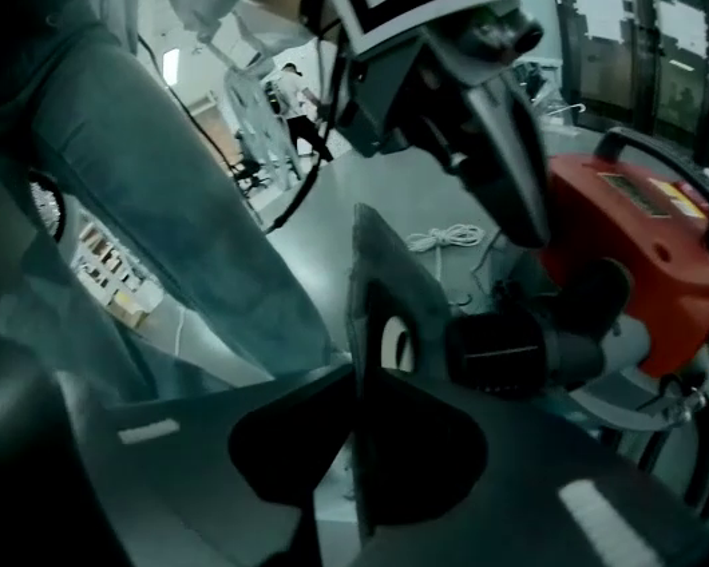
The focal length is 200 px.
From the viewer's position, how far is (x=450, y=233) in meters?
0.692

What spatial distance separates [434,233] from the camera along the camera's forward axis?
0.720 metres

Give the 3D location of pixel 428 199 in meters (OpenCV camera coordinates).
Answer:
(0.372, -0.419, 0.920)

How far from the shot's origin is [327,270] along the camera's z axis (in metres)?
0.837

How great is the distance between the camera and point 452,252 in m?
0.643

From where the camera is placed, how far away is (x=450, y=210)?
808 millimetres

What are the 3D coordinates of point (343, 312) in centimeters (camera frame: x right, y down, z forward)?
(-3.9, 9.7, 68.1)

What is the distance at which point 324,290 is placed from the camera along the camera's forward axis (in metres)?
0.768

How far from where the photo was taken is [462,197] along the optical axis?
843 millimetres

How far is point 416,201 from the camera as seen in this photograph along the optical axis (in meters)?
0.944

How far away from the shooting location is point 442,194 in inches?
35.69
